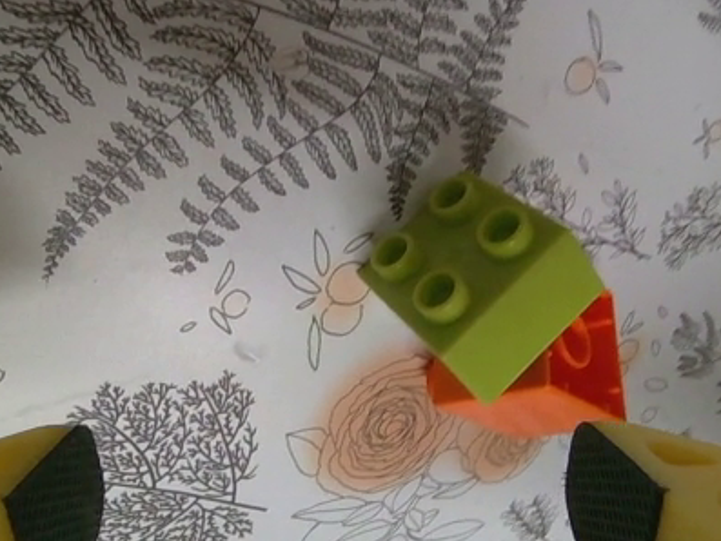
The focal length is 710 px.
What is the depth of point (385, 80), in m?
0.132
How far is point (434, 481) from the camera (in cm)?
18.2
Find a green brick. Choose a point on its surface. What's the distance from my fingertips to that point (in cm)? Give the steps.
Where the fingertips would meet: pixel (333, 456), depth ≈ 9.4 cm
Green brick: pixel (478, 249), depth ≈ 12.9 cm
Ahead = object depth - fingertip depth = 12.9 - 9.4 = 3.5 cm
Right of the fingertips ≈ 2.7 cm
Down from the fingertips ≈ -2.5 cm
Total distance = √(ahead² + right² + down²) = √(3.5² + 2.7² + (-2.5)²) = 5.1 cm
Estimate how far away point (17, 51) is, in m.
0.104
